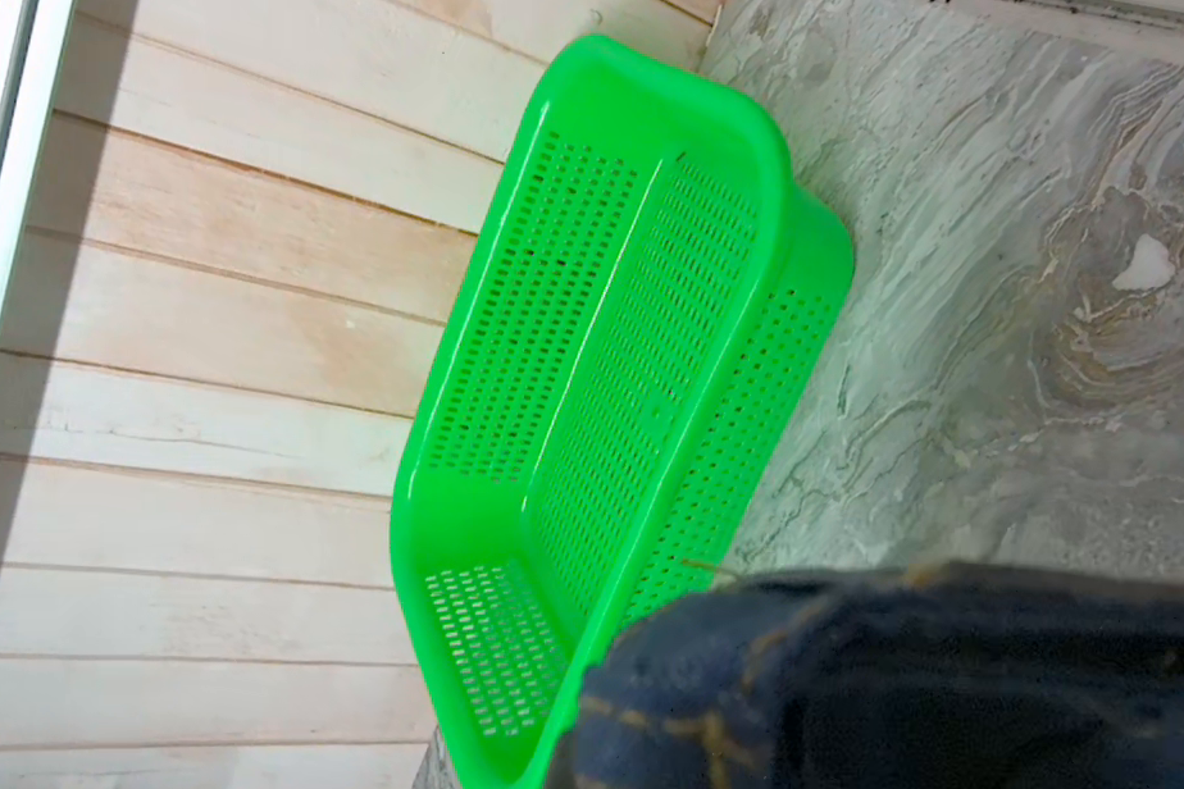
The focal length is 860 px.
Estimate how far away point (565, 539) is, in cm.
59.7
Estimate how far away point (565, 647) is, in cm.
55.8
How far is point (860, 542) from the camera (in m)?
0.407
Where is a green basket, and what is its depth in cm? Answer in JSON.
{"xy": [660, 273], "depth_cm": 56.6}
